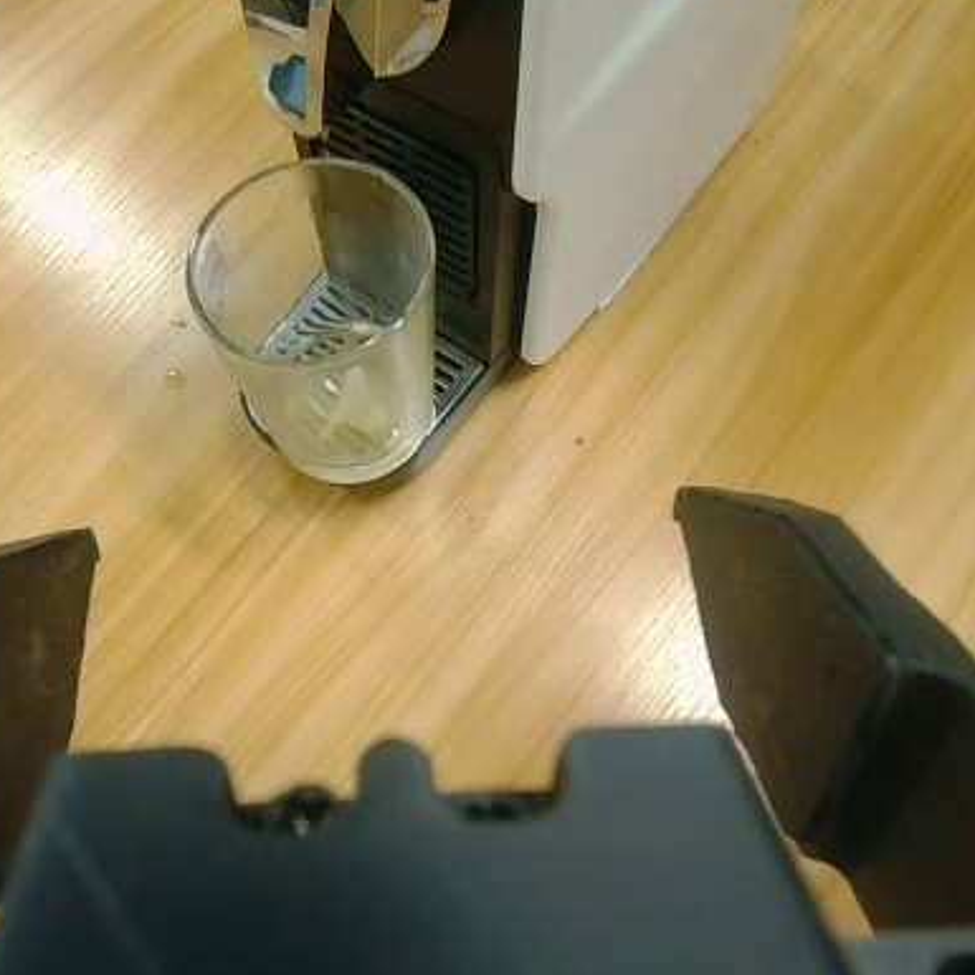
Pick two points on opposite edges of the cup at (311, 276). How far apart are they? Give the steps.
Actual span ≈ 10.4 cm
Opposite edges: (311, 160), (311, 474)
Apparent span = 474 - 160 = 314 px
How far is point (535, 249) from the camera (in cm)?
24.8
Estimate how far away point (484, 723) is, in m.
0.279
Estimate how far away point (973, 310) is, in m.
0.310
